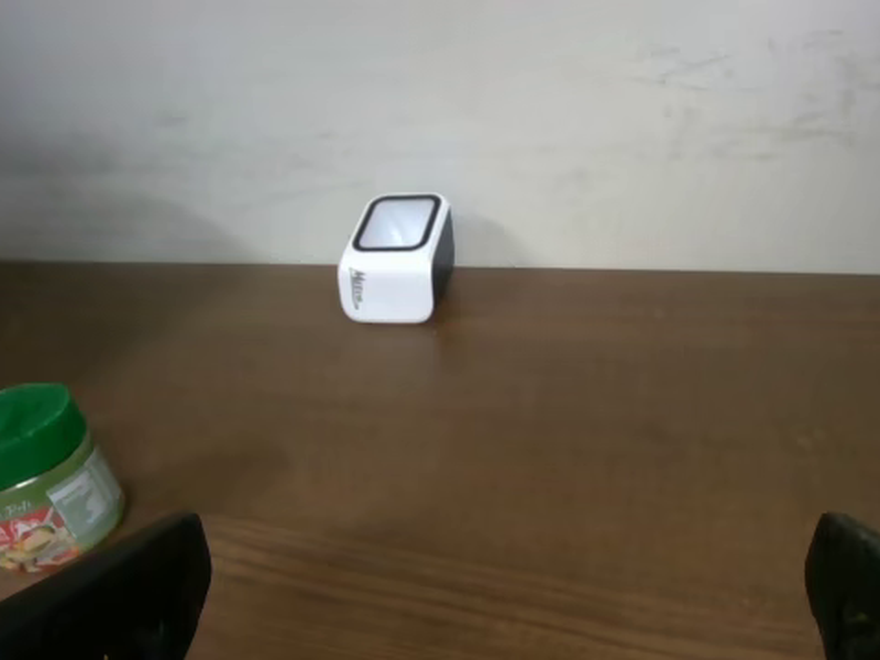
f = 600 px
How far are the tips of the gripper jaws from the green-lidded jar located at (17,466)? (Unit: cm)
31.3
